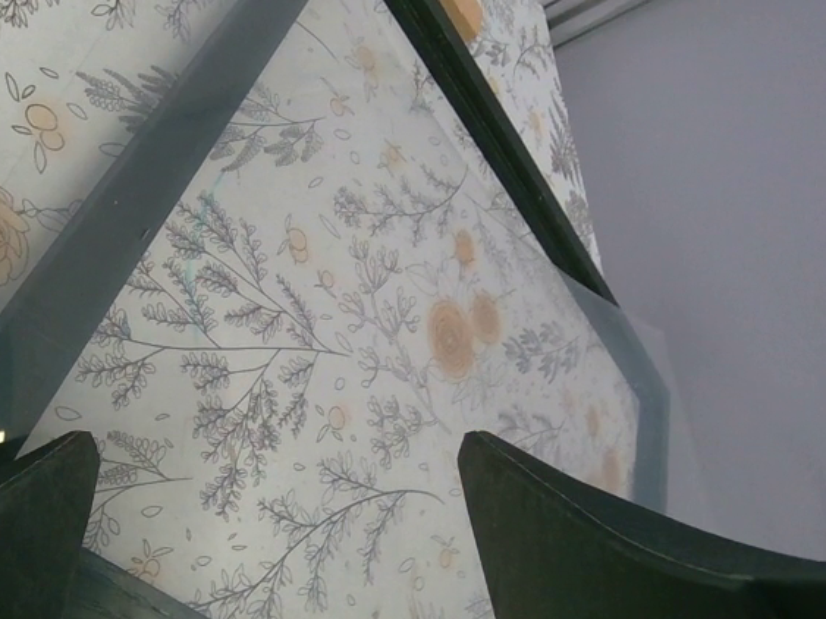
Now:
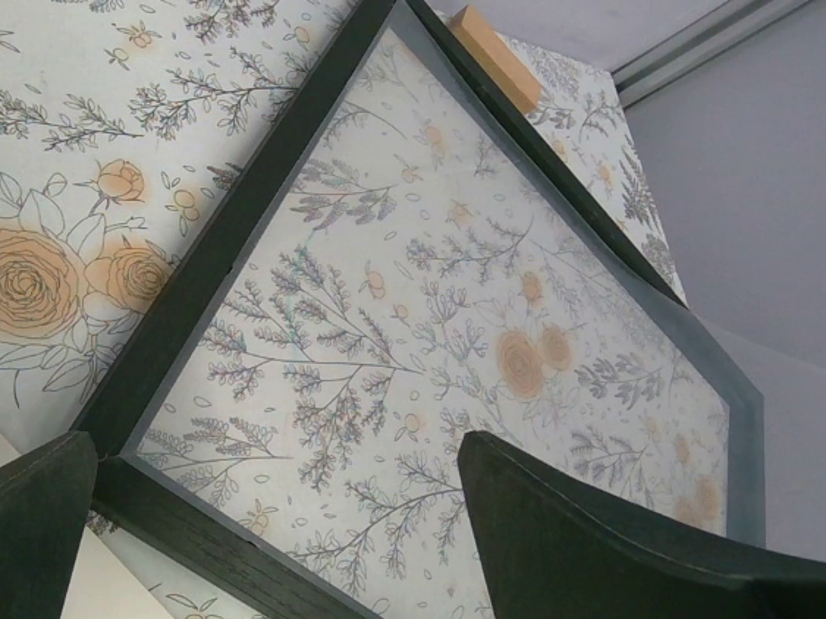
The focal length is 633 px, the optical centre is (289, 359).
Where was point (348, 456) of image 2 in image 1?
[262, 468]
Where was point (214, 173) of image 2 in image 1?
[87, 83]
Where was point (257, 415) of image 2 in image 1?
[145, 426]
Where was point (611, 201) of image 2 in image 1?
[539, 152]
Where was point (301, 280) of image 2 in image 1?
[205, 239]
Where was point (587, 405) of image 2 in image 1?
[513, 381]
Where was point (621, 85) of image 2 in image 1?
[551, 23]
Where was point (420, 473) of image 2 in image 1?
[345, 478]
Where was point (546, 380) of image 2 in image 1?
[476, 356]
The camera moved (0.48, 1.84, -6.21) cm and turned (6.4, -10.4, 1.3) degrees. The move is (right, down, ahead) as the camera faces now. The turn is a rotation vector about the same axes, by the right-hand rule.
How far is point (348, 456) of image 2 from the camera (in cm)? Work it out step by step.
Match in image 1: (262, 468)
Lens distortion: small
With the camera's turn undone = (262, 468) rotated by (-6.4, 10.4, -1.3) degrees = (382, 543)
Parallax in y = 543 - 456 = 87 px
Pixels from centre = 543 - 359 = 184 px
Depth = (focal length · move down - pixels from centre · move ahead) / parallax = (633 · 1.84 - 184 · (-6.21)) / 87 = (1164.72 - (-1142.64)) / 87 = 2307.36 / 87 = 26.5 cm
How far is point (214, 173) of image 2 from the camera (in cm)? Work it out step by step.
Match in image 1: (87, 83)
Lens distortion: small
With the camera's turn undone = (87, 83) rotated by (-6.4, 10.4, -1.3) degrees = (208, 176)
Parallax in x = 208 - 214 = -6 px, too small to triangulate
Depth ≈ 26.5 cm
